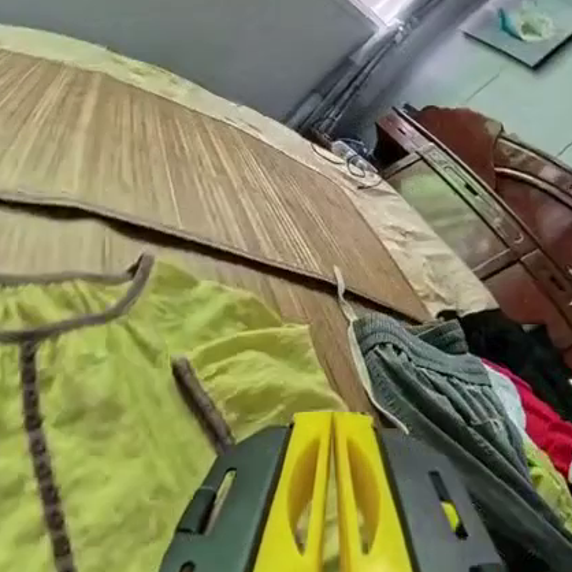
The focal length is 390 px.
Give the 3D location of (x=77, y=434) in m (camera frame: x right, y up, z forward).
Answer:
(-0.152, -0.093, 0.242)

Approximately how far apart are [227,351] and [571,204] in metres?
1.540

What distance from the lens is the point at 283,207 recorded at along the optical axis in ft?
2.705

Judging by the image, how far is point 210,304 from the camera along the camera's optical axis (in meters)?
0.421

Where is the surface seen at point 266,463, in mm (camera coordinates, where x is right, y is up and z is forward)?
(-6, -45, 93)

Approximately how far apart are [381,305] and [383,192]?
955 millimetres

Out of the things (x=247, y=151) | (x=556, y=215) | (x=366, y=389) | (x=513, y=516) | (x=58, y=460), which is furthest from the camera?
(x=556, y=215)

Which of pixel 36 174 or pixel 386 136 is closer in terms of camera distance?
pixel 36 174

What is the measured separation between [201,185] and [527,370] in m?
0.767

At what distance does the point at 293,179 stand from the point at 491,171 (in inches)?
40.87

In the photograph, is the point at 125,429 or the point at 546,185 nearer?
the point at 125,429

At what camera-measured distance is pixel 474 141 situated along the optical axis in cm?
167.4

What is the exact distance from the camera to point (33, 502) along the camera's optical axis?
0.622ft

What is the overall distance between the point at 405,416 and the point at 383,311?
1.058 ft

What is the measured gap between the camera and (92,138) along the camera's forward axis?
1.930 ft

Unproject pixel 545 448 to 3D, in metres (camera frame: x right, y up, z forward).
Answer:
(0.454, -0.251, 0.536)

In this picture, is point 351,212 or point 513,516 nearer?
point 513,516

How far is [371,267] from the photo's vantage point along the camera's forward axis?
2.934 feet

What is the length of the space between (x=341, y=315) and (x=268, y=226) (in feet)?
0.685

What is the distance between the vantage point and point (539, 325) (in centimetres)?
107.7

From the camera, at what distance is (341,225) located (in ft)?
3.281

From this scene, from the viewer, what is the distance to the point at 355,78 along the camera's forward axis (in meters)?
2.119

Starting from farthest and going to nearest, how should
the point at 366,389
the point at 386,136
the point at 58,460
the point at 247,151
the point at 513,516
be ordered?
1. the point at 386,136
2. the point at 247,151
3. the point at 366,389
4. the point at 513,516
5. the point at 58,460
